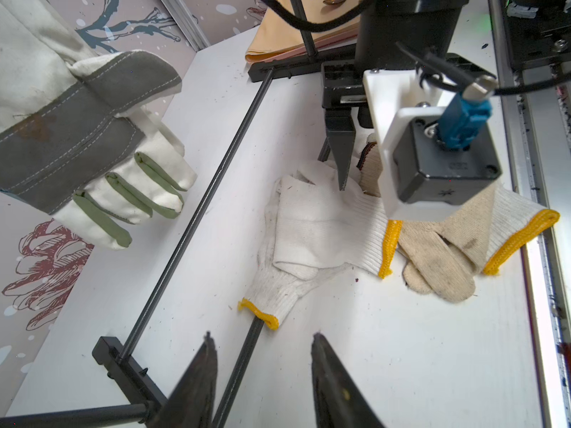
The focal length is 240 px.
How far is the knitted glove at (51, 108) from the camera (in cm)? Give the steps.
True size ≈ 13.9 cm
Opposite edges: (10, 192), (83, 43)
Apparent size = √((83 - 10)² + (192 - 43)²) = 166 px
Distance from the camera = focal length × true size / apparent size = 240 × 13.9 / 166 = 20.1 cm
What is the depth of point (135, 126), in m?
0.250
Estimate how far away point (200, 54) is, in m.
0.773
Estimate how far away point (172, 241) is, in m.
0.435
